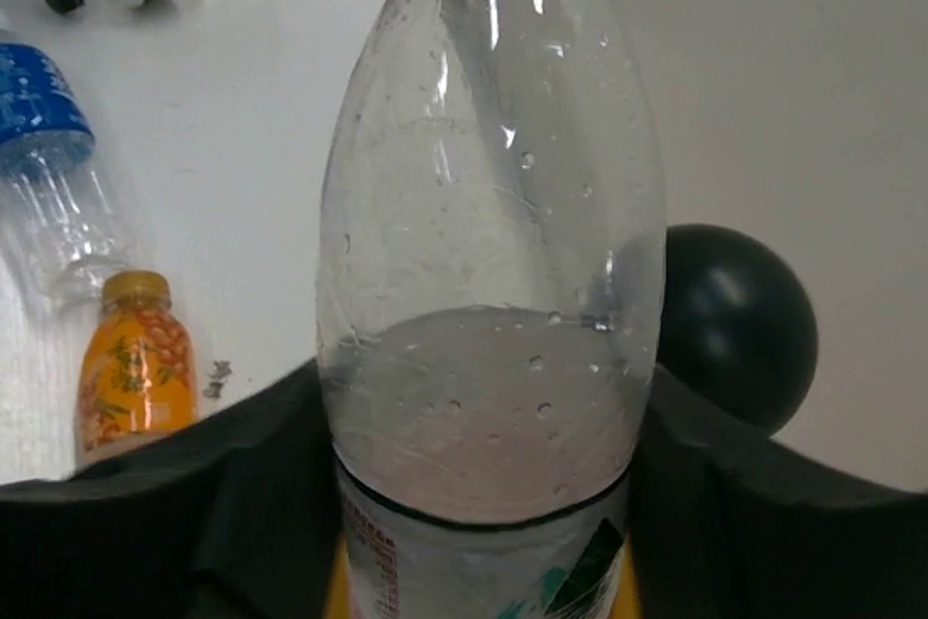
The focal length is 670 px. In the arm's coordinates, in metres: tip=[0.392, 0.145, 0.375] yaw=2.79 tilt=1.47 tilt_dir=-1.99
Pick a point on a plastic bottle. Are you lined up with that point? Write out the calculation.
Plastic bottle: pixel (54, 205)
Going straight down, the gripper lands at: (158, 564)
Offset right in the image ≈ -0.127 m
Offset up in the image ≈ 0.216 m
Image right, in the arm's axes = (cos(yaw), sin(yaw)) = (cos(2.79), sin(2.79)) = (-0.939, 0.344)
Image up, in the arm's axes = (-sin(yaw), cos(yaw)) = (-0.344, -0.939)
Move = offset right · image right + offset up · image up = -0.127 · (-0.939, 0.344) + 0.216 · (-0.344, -0.939) = (0.045, -0.247) m
Target = tip + move = (0.392, 0.145) + (0.045, -0.247) = (0.437, -0.102) m
Distance to move = √(0.045² + (-0.247)²) = 0.251 m
Lined up (within 0.02 m)? 0.251 ≥ 0.02, so no
